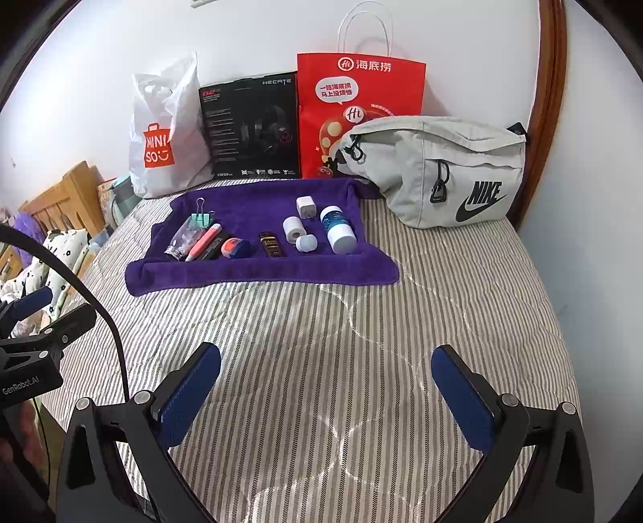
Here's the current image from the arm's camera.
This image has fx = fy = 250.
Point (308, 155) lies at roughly 46 cm from the camera.
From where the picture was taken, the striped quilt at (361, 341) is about 27 cm away.
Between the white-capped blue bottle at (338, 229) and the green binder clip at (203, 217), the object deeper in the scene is the green binder clip.
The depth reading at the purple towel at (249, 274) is 31 cm.
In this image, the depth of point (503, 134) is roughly 33 cm.
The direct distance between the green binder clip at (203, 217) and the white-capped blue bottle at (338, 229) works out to 24 cm.
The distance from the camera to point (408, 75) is 31 cm.
